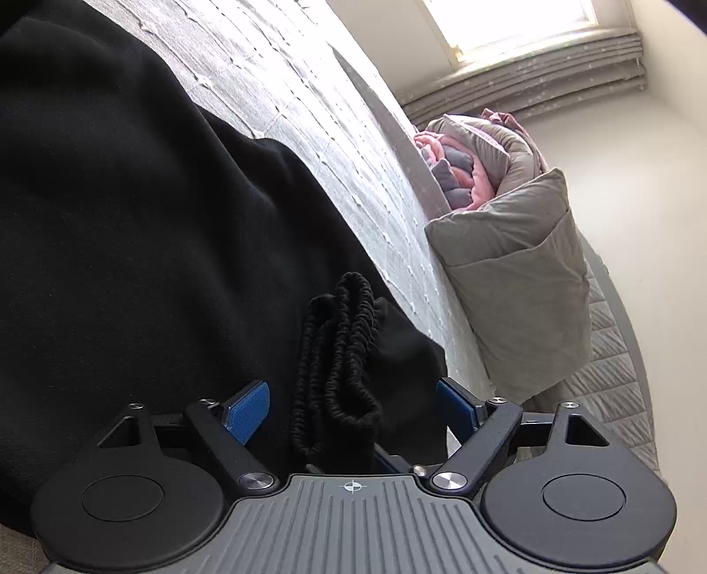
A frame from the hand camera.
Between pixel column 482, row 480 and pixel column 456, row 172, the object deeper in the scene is pixel column 456, row 172.
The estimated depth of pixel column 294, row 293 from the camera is 195 mm.
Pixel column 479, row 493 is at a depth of 56 mm.
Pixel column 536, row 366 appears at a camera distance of 812 mm.
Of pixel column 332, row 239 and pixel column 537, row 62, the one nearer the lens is pixel column 332, row 239.
